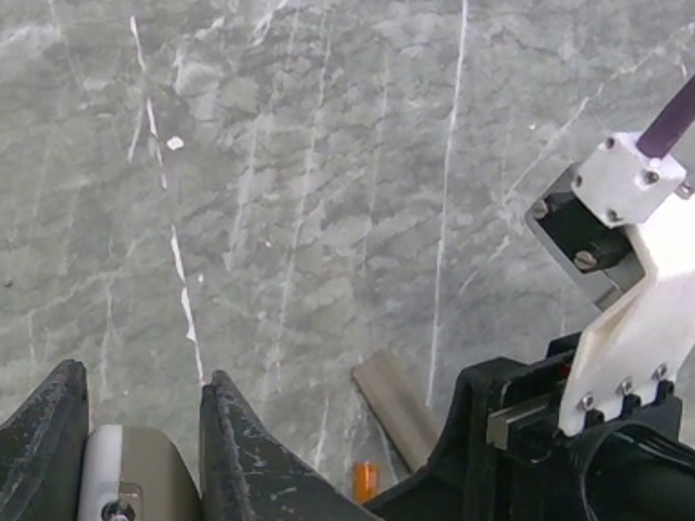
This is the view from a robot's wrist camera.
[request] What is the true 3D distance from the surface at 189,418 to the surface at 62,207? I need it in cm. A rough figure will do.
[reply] Roughly 10 centimeters
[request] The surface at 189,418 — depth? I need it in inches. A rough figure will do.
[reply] Roughly 12 inches
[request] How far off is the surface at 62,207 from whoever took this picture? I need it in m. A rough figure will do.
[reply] Roughly 0.31 meters
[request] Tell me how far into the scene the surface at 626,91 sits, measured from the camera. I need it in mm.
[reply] Roughly 489 millimeters
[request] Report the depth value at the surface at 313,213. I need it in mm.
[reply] Roughly 367 millimeters
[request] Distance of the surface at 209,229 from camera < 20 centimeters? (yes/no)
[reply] No
